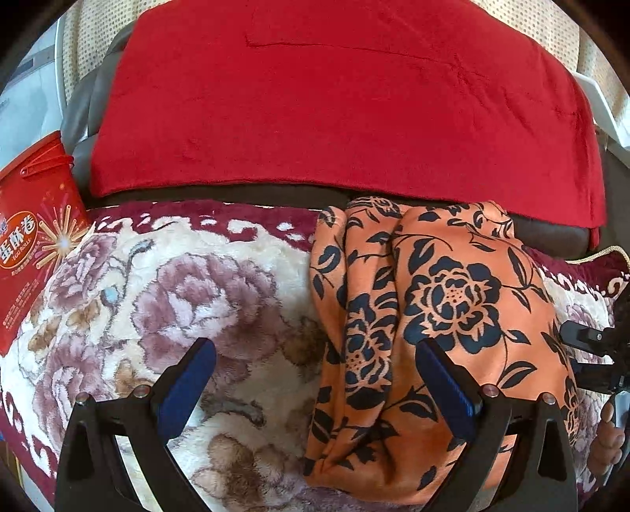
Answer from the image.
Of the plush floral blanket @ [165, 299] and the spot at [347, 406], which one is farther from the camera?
plush floral blanket @ [165, 299]
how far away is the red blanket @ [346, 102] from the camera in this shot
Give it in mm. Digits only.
314
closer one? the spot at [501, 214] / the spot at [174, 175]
spot at [501, 214]
